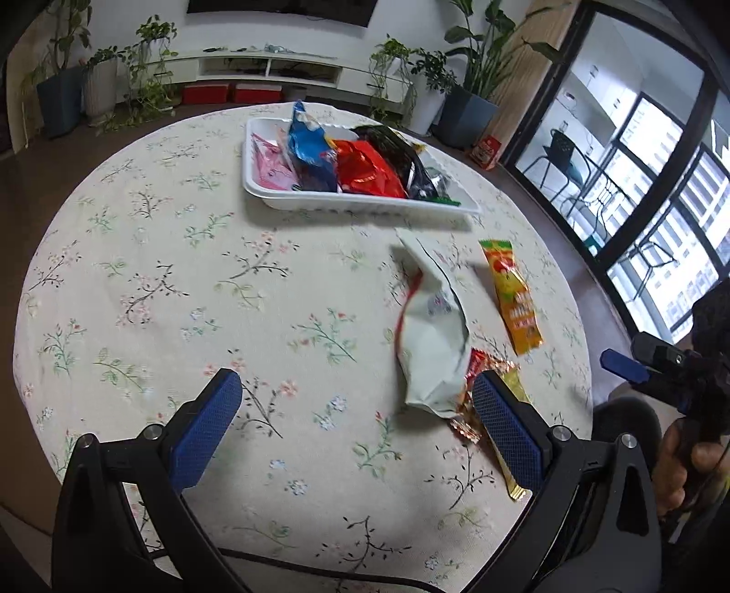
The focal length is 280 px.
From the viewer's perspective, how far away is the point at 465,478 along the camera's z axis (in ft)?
0.482

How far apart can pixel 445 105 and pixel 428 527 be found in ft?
8.084

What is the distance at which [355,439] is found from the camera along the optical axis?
150mm

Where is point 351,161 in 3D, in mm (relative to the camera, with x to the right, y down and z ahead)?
(-5, -138, 275)

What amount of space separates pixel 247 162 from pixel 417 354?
0.221m

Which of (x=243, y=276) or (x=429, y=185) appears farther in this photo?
(x=429, y=185)

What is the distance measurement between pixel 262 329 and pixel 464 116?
2308mm

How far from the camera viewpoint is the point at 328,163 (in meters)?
0.250

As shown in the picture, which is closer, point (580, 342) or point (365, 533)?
point (365, 533)

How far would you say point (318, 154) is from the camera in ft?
0.833

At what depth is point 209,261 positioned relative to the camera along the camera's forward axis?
0.195m

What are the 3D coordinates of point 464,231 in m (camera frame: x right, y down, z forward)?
(0.135, -0.075, 0.329)

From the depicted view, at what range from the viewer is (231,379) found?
0.334 ft

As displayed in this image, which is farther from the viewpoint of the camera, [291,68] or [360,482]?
[291,68]

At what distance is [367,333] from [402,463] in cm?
9.4

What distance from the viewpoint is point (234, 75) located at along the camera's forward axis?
4.421 feet

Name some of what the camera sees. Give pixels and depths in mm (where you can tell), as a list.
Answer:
- gold bar packet (515, 487)
- orange stick packet (514, 295): 241 mm
- white tray (365, 202): 255 mm
- white bag (433, 338): 178 mm
- low white shelf (273, 68): 1439 mm

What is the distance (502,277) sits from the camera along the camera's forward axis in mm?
249
